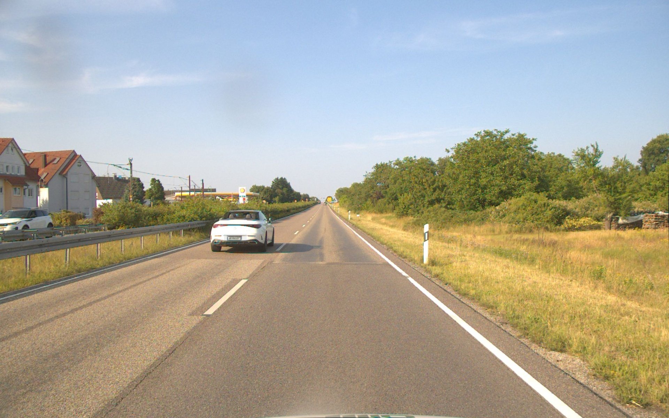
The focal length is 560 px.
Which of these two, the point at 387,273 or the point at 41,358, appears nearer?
the point at 41,358

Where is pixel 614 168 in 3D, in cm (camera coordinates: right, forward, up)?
(2196, 4497, 287)

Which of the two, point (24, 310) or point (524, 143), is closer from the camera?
point (24, 310)

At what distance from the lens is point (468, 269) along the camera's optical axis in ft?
48.2

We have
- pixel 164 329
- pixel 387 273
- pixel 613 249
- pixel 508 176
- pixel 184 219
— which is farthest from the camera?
pixel 508 176

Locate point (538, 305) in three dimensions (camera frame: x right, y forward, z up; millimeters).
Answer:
(3298, 9359, -1583)

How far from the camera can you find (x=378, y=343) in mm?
6365

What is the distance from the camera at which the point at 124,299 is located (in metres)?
9.46

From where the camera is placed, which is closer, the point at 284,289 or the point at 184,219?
the point at 284,289

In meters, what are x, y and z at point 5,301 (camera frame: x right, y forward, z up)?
(-5.50, 9.23, -1.50)

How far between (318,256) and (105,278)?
7240mm

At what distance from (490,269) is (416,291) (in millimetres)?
4611

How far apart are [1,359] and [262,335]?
8.98ft

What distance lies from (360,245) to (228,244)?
726 centimetres

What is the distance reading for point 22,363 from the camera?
5.54 m

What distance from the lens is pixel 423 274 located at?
45.1ft

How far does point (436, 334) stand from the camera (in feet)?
22.7

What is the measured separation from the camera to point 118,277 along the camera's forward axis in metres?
12.4

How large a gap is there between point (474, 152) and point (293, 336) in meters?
64.9

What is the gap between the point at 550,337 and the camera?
672 cm

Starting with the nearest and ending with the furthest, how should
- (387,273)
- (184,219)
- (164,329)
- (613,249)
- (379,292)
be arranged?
(164,329)
(379,292)
(387,273)
(613,249)
(184,219)

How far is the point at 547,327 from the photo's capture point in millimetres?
7330

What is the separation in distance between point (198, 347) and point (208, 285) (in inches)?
201
